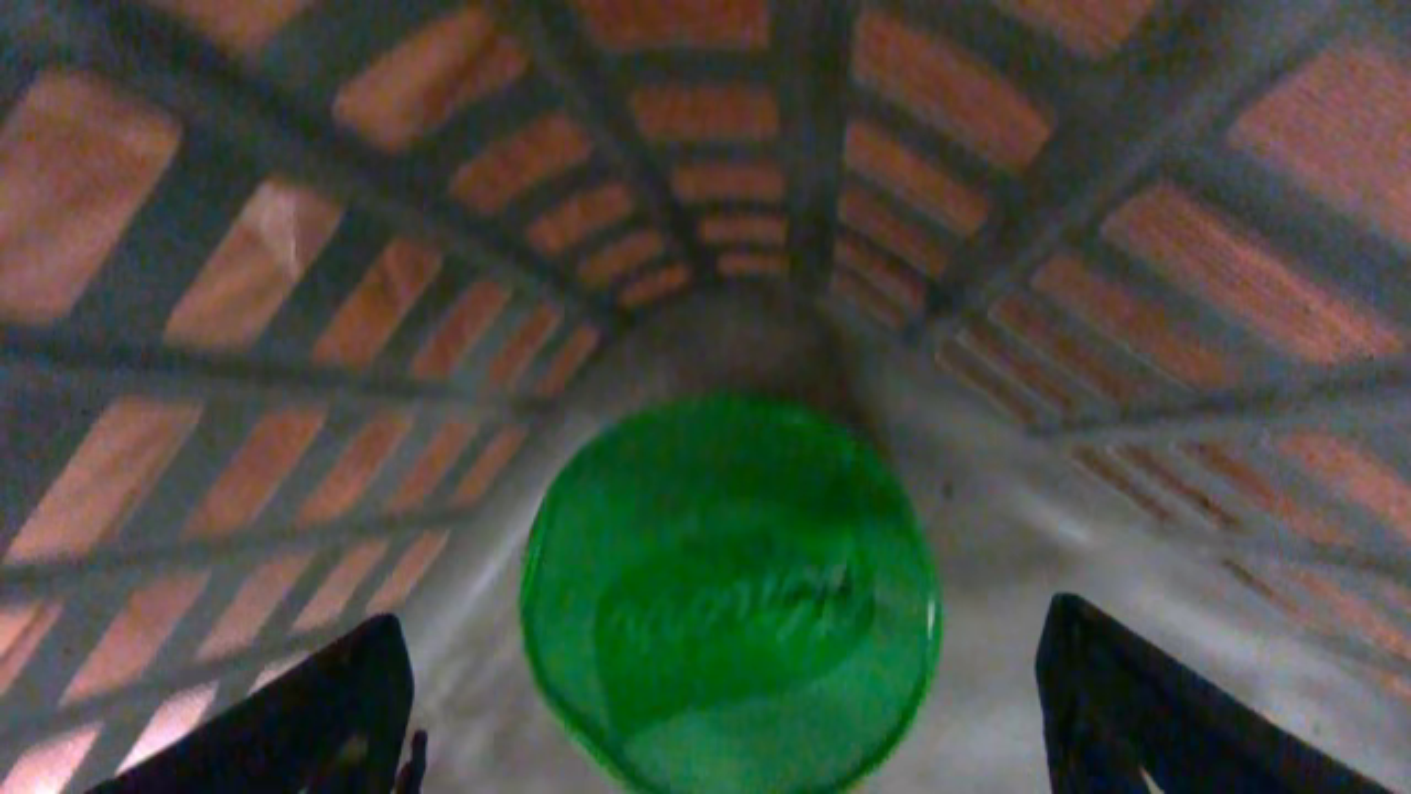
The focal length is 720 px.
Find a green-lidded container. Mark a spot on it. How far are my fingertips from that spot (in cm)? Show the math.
Where the fingertips would meet: at (701, 652), depth ≈ 9.5 cm
Green-lidded container: at (733, 594), depth ≈ 9.5 cm
Forward = object depth − fingertip depth = 9.5 − 9.5 = 0.0 cm
Right of the fingertips ≈ 0.4 cm
Down from the fingertips ≈ -0.8 cm
Straight-line distance = √(forward² + right² + down²) = √(0.0² + 0.4² + (-0.8)²) = 0.9 cm
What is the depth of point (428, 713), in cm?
20.7
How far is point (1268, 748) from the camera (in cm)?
5.6
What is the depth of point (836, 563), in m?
0.093
